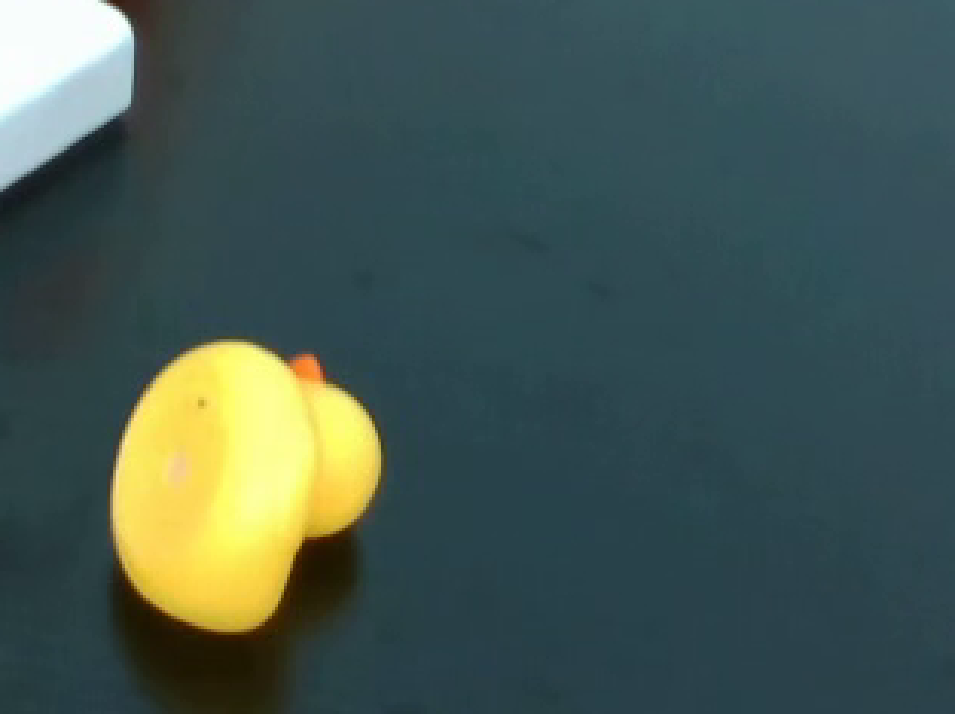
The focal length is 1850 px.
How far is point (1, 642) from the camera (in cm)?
33.6
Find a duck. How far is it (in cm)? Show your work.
Location: (233, 480)
Endpoints: (131, 588), (324, 375)
Size in the image = √((324 − 131)² + (588 − 375)²) = 287 px
Real size ≈ 5.4 cm
Distance = focal length × real size ÷ size in the image = 1850 × 5.4 ÷ 287 = 34.8 cm
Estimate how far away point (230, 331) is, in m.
0.405
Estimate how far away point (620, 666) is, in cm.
35.5
